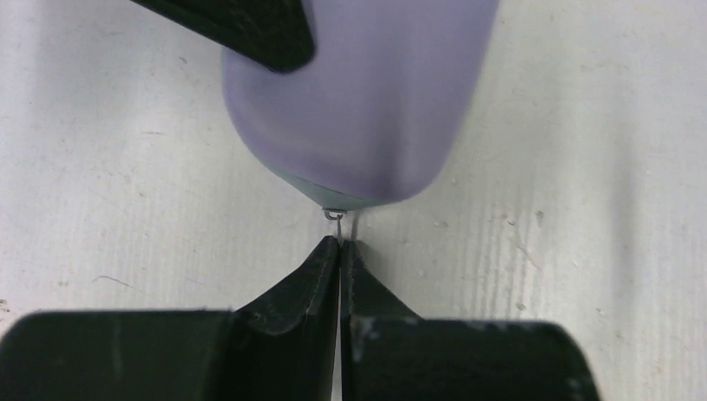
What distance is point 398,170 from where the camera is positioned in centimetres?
11.0

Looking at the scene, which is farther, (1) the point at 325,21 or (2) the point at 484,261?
(2) the point at 484,261

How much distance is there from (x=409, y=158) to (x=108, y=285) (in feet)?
0.482

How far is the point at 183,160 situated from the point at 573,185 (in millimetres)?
162

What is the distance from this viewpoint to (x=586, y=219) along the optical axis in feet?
0.466

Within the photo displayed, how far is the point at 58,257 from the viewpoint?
17.0cm

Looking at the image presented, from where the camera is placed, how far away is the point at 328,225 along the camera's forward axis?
0.509 ft

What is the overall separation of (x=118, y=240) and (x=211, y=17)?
0.409 feet

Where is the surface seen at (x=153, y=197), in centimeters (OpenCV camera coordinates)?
(-8.9, -0.1, 16.6)

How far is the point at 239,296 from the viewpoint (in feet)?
0.517

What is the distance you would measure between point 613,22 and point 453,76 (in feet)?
0.277

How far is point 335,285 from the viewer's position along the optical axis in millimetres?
116

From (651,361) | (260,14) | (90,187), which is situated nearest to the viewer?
(260,14)

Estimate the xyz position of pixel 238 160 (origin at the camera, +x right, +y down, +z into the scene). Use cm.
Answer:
(-5.0, -1.7, 16.2)

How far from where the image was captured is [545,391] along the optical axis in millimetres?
29

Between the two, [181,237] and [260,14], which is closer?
[260,14]

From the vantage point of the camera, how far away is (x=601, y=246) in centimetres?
14.1

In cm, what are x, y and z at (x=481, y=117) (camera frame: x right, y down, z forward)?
(5.1, -3.3, 15.0)

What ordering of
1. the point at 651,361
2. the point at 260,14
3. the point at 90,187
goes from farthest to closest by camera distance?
1. the point at 90,187
2. the point at 651,361
3. the point at 260,14

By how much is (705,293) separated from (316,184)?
14.7 cm

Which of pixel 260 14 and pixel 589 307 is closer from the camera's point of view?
pixel 260 14

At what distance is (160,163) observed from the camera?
0.167 m
